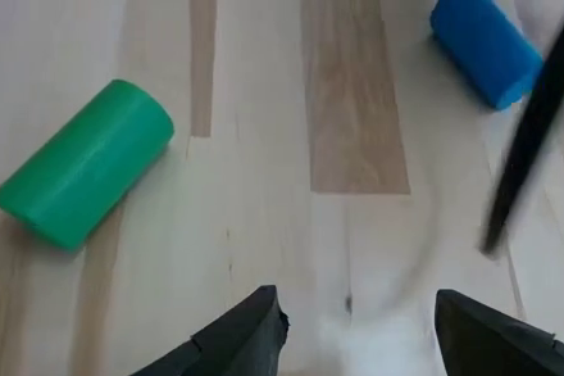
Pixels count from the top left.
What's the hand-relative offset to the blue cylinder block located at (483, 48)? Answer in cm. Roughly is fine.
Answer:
right 7; up 7; forward 13
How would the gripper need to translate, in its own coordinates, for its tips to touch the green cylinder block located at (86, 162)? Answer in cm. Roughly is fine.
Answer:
left 9; up 3; forward 5
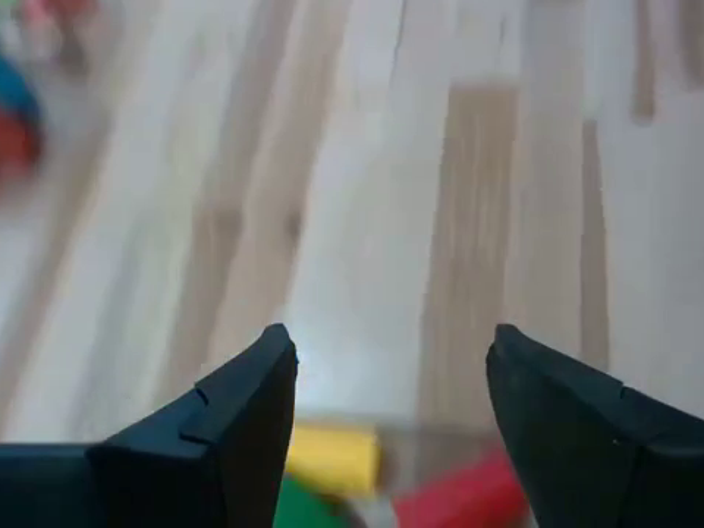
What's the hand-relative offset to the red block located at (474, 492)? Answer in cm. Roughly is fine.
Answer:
right 5; down 12; forward 8
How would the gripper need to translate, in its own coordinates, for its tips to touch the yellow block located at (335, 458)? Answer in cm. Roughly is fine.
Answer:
left 2; down 12; forward 10
